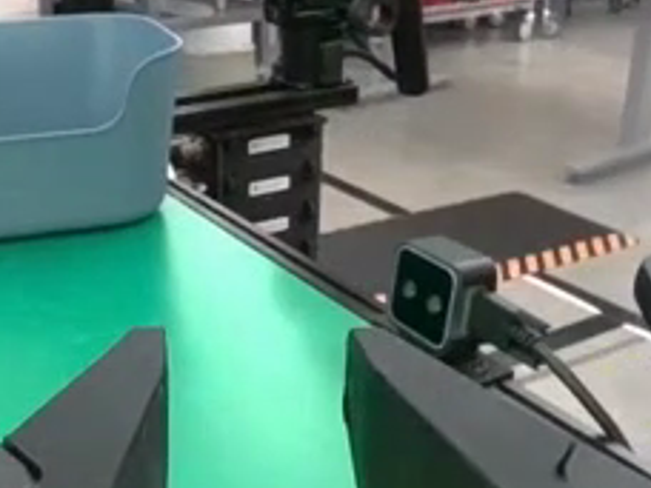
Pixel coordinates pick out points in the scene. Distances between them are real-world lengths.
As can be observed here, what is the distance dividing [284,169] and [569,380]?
1.720 feet

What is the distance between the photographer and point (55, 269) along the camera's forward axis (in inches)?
21.61

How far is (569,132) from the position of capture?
4043 millimetres

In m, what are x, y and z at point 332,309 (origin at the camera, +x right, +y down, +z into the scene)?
(0.002, 0.036, 0.520)

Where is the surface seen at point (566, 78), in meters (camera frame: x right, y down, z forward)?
(1.177, -0.834, 4.860)

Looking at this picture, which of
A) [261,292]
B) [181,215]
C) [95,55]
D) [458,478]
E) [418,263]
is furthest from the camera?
[95,55]

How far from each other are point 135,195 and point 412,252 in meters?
0.22

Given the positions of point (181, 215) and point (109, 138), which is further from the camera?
point (181, 215)

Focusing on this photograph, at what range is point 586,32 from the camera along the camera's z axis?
18.568 feet

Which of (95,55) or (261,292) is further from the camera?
(95,55)

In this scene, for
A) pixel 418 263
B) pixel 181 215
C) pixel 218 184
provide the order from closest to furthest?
pixel 418 263 → pixel 181 215 → pixel 218 184

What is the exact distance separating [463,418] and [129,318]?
1.423 feet

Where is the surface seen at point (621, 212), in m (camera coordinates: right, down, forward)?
(0.948, -0.107, 3.237)

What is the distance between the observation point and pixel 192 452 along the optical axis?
0.39m

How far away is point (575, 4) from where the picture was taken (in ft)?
19.03

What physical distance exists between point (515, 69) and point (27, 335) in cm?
472.2

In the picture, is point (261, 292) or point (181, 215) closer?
point (261, 292)

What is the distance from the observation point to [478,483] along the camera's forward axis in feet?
0.24

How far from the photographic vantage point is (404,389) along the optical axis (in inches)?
3.52

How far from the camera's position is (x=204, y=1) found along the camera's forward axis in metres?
4.72

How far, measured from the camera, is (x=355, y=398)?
0.10m

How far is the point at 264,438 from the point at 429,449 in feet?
1.09

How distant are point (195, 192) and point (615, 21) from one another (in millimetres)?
5674
